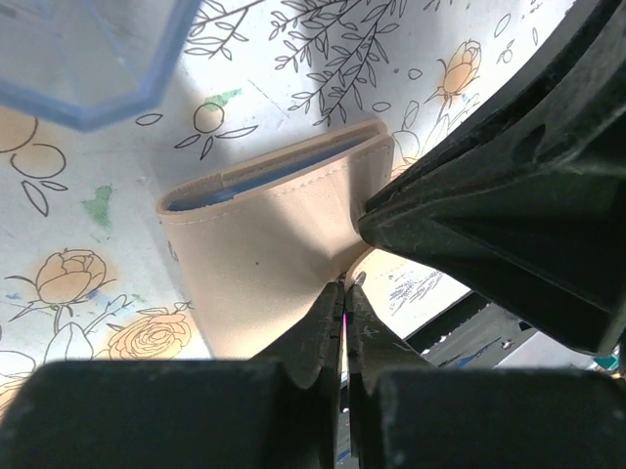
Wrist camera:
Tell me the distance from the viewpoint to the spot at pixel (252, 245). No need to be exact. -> Estimated at 0.12 m.
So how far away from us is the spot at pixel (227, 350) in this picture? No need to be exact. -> 0.15 m from the camera.
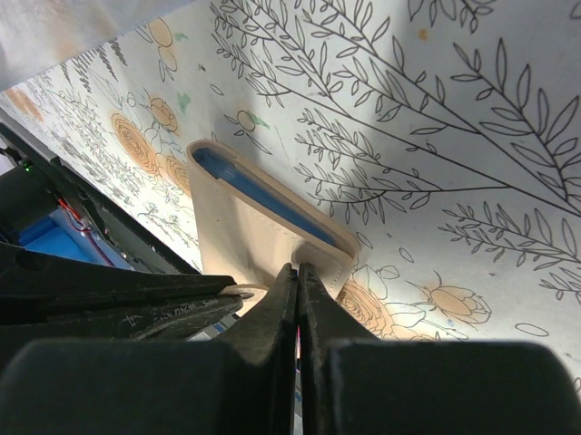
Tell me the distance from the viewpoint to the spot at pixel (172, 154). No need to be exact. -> Estimated at 0.20 m.
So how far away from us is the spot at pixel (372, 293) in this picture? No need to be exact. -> 0.15 m from the camera.
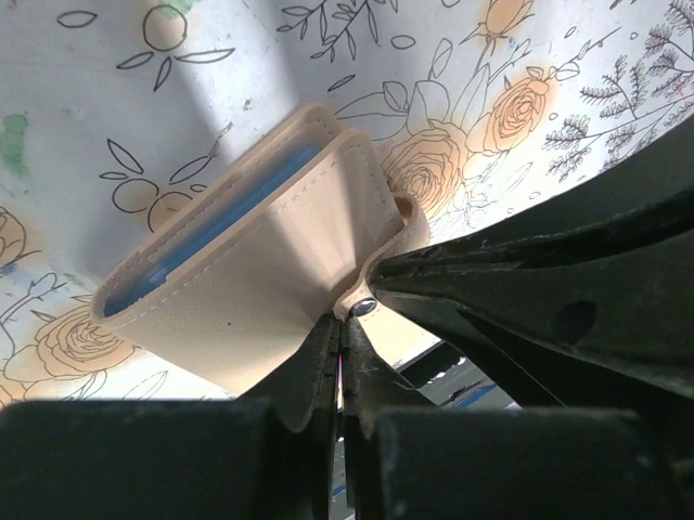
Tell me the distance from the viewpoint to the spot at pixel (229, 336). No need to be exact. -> Estimated at 0.13 m.
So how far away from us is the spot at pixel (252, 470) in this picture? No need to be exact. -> 0.03 m from the camera.
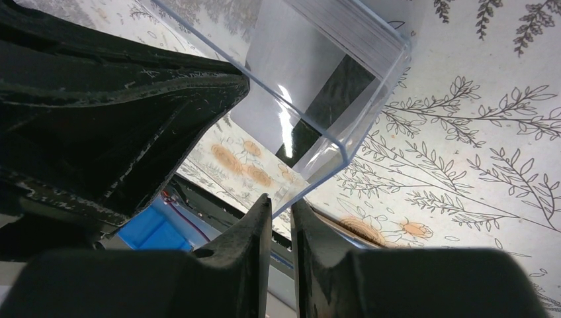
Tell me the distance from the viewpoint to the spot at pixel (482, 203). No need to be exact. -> Estimated at 0.15 m.
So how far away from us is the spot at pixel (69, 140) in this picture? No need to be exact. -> 0.09 m from the camera.
